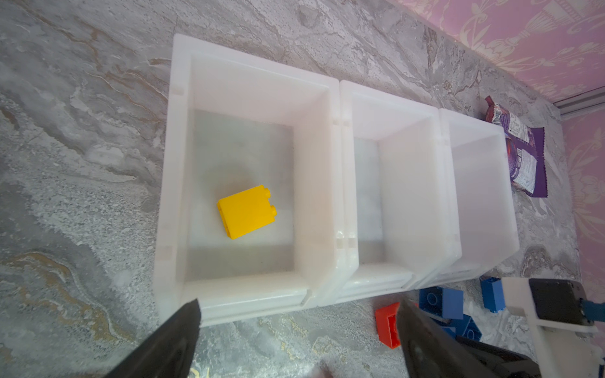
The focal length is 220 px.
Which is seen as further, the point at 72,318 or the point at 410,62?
the point at 410,62

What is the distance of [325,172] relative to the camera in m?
0.18

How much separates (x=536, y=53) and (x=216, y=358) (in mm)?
731

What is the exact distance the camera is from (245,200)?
182mm

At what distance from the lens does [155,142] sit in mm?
190

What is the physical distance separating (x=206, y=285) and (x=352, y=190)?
13.9 centimetres

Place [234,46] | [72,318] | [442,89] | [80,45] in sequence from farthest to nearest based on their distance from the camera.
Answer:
1. [442,89]
2. [234,46]
3. [80,45]
4. [72,318]

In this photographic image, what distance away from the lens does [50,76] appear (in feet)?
0.54

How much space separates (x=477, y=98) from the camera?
1.351ft

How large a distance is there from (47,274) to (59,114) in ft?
0.37

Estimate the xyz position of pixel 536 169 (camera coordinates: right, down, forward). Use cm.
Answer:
(43.8, -3.5, 41.8)

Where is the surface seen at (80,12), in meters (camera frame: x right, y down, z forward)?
(-0.186, -0.139, 0.179)

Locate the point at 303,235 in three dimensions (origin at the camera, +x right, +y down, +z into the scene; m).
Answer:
(0.001, 0.043, 0.216)

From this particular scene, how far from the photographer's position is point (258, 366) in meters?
0.20

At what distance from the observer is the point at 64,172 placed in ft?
0.53

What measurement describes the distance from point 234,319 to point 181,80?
0.530 ft

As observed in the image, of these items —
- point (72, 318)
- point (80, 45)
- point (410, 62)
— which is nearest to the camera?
point (72, 318)

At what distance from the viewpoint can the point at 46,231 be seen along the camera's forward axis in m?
0.15

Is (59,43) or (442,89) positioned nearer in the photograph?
(59,43)

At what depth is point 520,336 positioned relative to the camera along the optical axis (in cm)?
37.2

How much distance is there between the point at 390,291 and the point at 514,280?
10.9 centimetres

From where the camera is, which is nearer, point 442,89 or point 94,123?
point 94,123

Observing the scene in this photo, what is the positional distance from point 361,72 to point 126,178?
29.4cm
